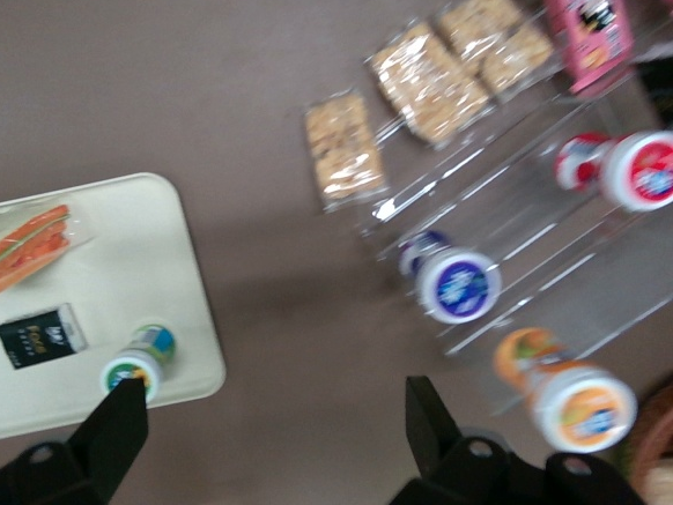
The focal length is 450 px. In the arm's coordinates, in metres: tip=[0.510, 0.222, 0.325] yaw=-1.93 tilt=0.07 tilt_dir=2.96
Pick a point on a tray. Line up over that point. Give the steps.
Tray: pixel (147, 251)
Spot straight below the gripper: (296, 217)
Gap right in the image: about -0.163 m
Gap up in the image: about -0.035 m
Image right, in the arm's axes = (cos(yaw), sin(yaw)) = (cos(-1.93), sin(-1.93)) = (-0.352, -0.936)
Image up, in the arm's axes = (-sin(yaw), cos(yaw)) = (0.936, -0.352)
Move = gap right * image right + gap up * image up = -0.163 * (-0.352, -0.936) + (-0.035) * (0.936, -0.352) = (0.025, 0.165) m
Goal = tip + move = (0.510, 0.222) + (0.025, 0.165) = (0.535, 0.387) m
Distance to move = sqrt(0.025^2 + 0.165^2) = 0.167 m
Already lined up (within 0.02 m)? 0.167 >= 0.02, so no
